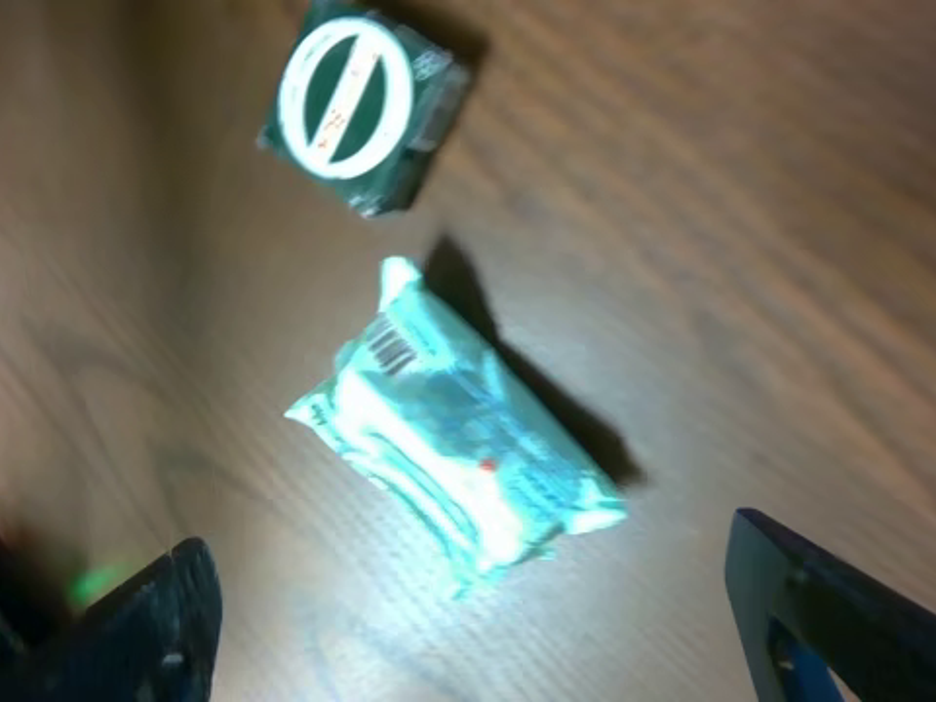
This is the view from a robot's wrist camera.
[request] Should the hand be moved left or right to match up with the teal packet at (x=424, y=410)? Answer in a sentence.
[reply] To bring the tool in line with the teal packet at (x=424, y=410), nudge it left.
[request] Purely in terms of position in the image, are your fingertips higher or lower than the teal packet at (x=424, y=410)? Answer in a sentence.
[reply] The fingertips are lower in the image.
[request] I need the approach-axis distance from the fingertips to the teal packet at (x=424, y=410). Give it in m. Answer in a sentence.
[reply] Only counting the approach direction, the teal packet at (x=424, y=410) is forward of the fingertip plane by 0.124 metres.
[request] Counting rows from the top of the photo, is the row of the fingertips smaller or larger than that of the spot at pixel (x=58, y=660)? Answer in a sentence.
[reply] The row number is smaller for the fingertips.
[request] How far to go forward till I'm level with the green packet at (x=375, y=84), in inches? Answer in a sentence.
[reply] The gripper's remaining advance to be level with the green packet at (x=375, y=84) is 6.8 inches.
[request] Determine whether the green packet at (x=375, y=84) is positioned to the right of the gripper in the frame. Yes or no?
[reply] no
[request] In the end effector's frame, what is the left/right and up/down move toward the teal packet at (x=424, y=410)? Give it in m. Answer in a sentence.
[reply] To line the gripper up with the teal packet at (x=424, y=410) in its own frame, it should move 0.012 metres left and 0.043 metres down.
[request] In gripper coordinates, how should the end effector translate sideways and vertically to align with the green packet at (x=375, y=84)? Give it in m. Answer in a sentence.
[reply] To line the gripper up with the green packet at (x=375, y=84) in its own frame, it should move 0.029 metres left and 0.063 metres up.
